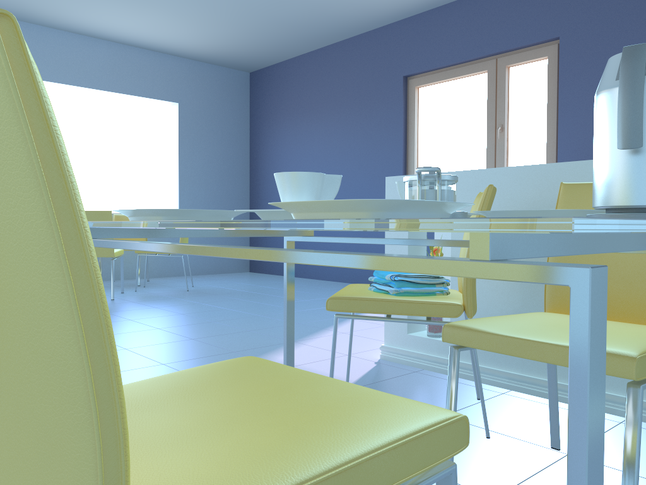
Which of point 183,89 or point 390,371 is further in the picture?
point 183,89

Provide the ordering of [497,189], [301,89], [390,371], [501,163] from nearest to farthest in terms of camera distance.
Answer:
[497,189] → [390,371] → [501,163] → [301,89]

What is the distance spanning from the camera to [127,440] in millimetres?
362

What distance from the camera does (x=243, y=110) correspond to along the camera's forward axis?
6955 mm

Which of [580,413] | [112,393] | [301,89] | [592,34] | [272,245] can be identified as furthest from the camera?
[272,245]

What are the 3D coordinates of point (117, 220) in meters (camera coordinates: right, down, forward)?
(-2.13, -0.23, 5.77)

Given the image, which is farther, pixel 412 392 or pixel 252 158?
pixel 252 158

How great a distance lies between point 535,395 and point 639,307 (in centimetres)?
79

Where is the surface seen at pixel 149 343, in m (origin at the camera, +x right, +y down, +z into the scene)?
(-0.86, 0.50, 2.78)

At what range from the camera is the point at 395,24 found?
5.24 metres

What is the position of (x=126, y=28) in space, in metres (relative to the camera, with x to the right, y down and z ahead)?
(-1.91, -2.08, 5.44)

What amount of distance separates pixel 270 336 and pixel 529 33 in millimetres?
3073

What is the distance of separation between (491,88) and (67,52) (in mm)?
4087

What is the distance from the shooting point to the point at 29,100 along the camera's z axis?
32 cm

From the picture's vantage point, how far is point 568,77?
13.3 feet

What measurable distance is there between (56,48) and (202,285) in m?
2.72

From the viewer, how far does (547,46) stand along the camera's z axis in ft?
13.8

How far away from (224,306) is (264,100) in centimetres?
351

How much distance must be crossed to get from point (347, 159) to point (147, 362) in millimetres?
3758

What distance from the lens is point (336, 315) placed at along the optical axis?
1.61 m

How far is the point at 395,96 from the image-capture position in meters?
5.25

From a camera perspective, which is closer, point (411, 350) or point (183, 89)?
point (411, 350)

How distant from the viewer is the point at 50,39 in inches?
214
